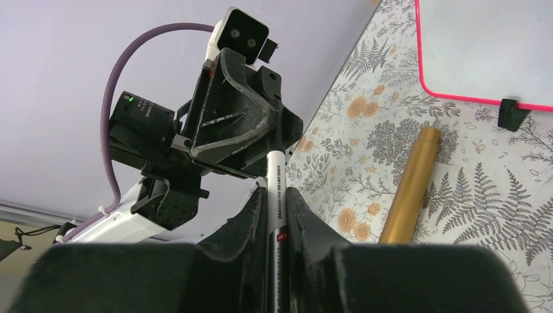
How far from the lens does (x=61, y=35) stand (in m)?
0.52

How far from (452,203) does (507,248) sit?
71mm

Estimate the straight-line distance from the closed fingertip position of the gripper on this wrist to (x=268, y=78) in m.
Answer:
0.14

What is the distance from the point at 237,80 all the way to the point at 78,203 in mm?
642

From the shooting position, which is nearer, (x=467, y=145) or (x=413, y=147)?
(x=467, y=145)

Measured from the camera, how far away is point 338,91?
0.61m

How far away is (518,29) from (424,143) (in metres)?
0.15

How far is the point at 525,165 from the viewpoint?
0.28 m

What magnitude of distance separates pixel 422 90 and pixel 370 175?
0.497ft

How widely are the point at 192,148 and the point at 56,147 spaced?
563 millimetres

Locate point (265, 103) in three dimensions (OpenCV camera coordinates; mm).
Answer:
(-8, -33, 166)

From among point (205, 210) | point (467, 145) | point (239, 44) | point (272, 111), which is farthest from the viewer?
point (205, 210)

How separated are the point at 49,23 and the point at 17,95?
15.3 centimetres

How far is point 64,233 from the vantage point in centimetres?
41.1

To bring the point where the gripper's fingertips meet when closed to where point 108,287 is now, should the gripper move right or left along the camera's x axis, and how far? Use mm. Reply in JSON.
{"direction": "left", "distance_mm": 18}

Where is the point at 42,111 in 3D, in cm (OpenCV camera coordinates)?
(-47.5, -9.8, 56.0)

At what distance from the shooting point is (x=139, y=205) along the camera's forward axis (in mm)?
329

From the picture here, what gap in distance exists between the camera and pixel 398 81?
47.6cm

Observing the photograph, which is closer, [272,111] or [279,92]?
[272,111]

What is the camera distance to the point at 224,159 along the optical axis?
21.4cm

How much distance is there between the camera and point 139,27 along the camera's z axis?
1.823 feet

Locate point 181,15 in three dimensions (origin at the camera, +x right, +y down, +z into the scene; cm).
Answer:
(-20.0, -29.4, 57.2)

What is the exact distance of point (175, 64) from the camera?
0.60 meters

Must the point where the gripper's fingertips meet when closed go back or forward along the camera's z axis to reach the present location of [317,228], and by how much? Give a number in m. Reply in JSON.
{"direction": "back", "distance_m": 0.059}

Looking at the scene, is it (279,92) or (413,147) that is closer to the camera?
(279,92)

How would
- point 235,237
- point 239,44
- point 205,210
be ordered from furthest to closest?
1. point 205,210
2. point 239,44
3. point 235,237

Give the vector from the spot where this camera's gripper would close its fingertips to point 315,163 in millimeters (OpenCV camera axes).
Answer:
(77, -11, 440)
